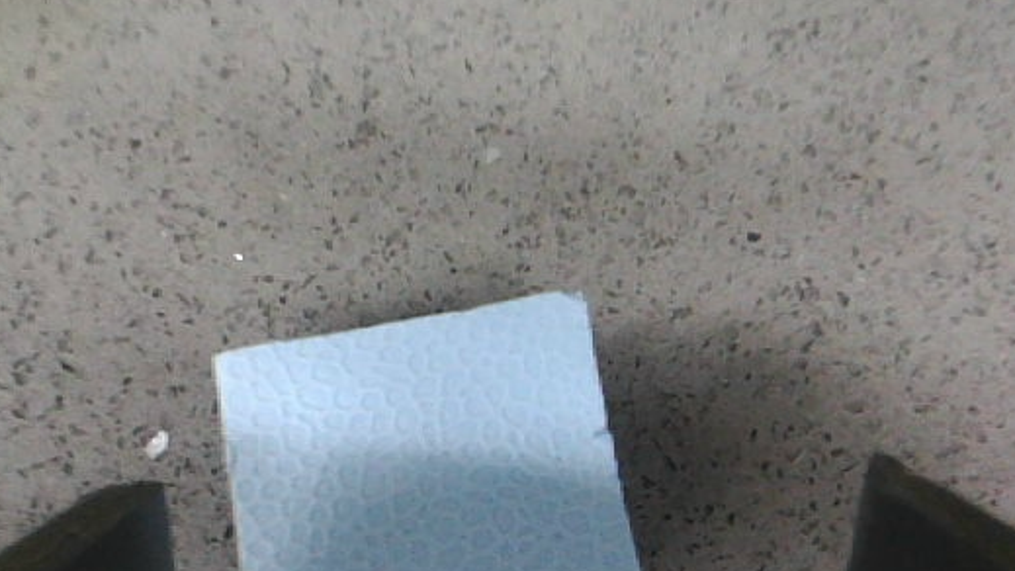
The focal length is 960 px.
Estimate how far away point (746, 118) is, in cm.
22.6
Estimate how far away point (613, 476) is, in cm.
14.8
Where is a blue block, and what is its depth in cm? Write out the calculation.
Pixel: (437, 550)
Edge pixels: (241, 550), (615, 473)
Size in pixels = sqrt((615 - 241)^2 + (550 - 473)^2) = 382 px
Real size ≈ 5.7 cm
Depth = focal length * real size / size in pixels = 960 * 5.7 / 382 = 14.3 cm
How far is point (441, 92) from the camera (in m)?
0.224
